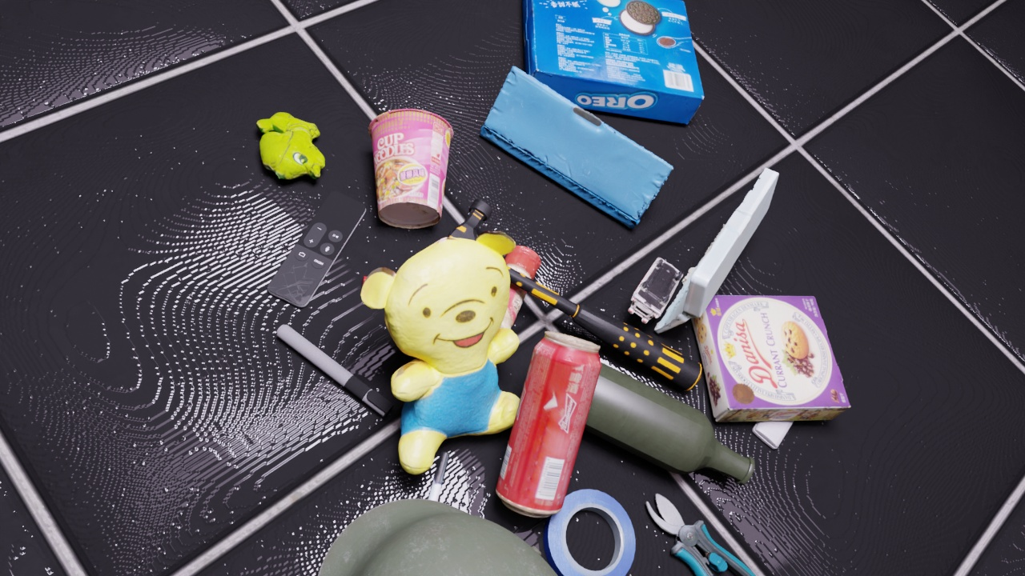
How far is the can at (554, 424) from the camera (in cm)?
70.4
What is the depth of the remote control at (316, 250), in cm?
80.4
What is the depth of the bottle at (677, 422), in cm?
76.6
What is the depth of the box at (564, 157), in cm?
90.1
